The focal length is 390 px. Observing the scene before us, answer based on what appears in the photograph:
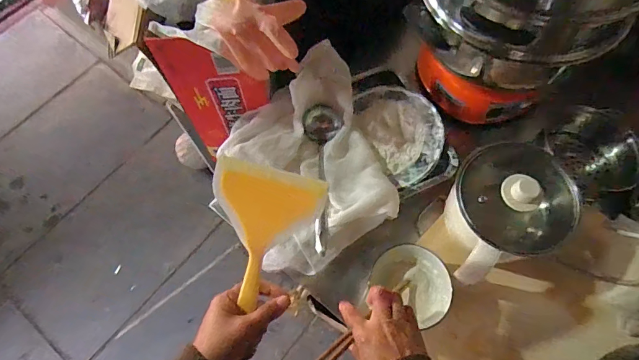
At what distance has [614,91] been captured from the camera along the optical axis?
77.4cm

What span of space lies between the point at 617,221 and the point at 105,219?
1602mm

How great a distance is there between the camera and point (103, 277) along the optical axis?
1424 mm

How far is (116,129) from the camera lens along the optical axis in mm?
1691

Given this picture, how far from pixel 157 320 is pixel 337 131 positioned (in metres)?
1.058

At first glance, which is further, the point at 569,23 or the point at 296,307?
the point at 296,307

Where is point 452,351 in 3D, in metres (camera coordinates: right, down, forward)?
(0.204, 0.264, 0.590)

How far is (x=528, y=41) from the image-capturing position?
58.5 centimetres

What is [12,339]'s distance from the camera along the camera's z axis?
4.214ft

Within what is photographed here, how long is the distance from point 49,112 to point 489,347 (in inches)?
72.08

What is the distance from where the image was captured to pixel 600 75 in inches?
30.62

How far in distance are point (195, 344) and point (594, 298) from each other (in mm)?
588

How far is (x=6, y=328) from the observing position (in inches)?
51.25

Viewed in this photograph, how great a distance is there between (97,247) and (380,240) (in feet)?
4.057

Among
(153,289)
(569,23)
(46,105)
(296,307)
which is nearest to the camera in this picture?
(569,23)

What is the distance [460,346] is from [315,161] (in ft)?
1.250

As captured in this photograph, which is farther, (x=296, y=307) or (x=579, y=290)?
(x=296, y=307)

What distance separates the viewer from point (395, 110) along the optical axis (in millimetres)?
722

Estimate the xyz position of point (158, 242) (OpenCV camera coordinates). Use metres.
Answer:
(-0.606, 0.239, 1.462)

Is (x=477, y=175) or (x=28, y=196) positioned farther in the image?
(x=28, y=196)

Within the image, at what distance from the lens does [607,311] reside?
582mm

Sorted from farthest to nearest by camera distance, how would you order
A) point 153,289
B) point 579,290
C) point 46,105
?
1. point 46,105
2. point 153,289
3. point 579,290

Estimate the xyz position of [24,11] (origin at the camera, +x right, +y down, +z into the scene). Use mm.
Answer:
(-1303, -742, 1735)
